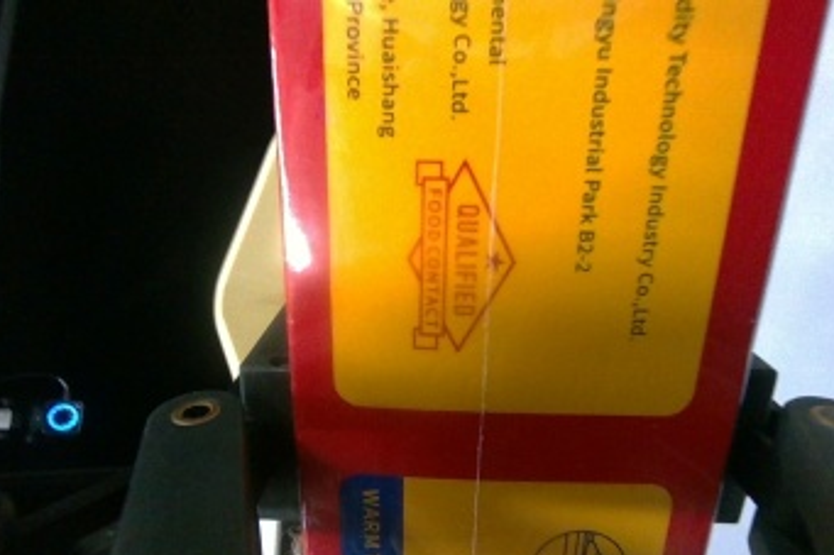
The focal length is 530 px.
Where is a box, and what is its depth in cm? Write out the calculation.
Location: (534, 245)
Edges: (287, 293), (761, 293)
Size in the image = 761 - 287 = 474 px
Physical size ≈ 5.7 cm
Depth = focal length × physical size / size in the image = 530 × 5.7 / 474 = 6.4 cm
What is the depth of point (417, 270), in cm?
6.3
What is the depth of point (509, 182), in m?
0.06
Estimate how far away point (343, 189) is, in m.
0.06
